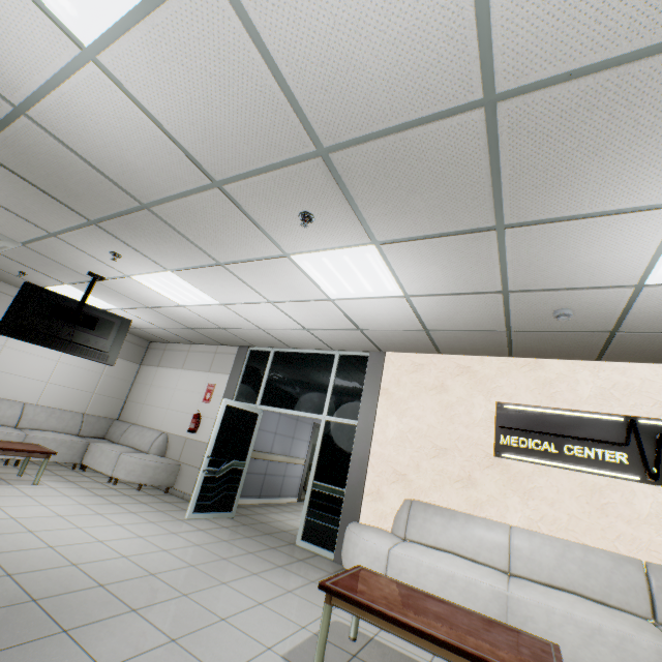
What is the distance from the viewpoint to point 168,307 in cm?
604

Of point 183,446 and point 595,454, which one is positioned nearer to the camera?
point 595,454

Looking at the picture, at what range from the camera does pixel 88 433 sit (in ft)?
25.7

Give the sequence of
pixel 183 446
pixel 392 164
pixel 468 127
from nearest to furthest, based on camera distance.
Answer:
pixel 468 127, pixel 392 164, pixel 183 446

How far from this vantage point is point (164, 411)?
26.2ft

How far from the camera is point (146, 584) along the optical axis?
306 centimetres

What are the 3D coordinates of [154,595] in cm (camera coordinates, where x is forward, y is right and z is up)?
(292, -155, -233)

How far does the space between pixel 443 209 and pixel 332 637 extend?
3674 millimetres

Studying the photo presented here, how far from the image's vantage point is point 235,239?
341cm

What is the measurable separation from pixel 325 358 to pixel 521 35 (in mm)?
5457

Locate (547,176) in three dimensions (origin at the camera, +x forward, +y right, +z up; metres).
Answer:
(2.01, 1.32, 0.94)

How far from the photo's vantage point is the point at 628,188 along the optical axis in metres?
1.98

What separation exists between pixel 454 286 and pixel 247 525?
5.26 m

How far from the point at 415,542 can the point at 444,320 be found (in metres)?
2.90

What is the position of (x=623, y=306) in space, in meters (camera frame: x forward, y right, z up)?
(3.10, 2.74, 0.23)

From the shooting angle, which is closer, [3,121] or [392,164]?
[392,164]

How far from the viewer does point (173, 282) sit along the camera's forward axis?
16.0 ft

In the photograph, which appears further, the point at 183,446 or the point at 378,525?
the point at 183,446

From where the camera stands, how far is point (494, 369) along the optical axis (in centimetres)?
491

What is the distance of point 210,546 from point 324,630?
2.54m

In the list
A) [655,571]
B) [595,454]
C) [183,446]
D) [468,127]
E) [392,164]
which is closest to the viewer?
[468,127]

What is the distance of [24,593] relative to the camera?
2.54m

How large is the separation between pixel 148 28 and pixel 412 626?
3835mm
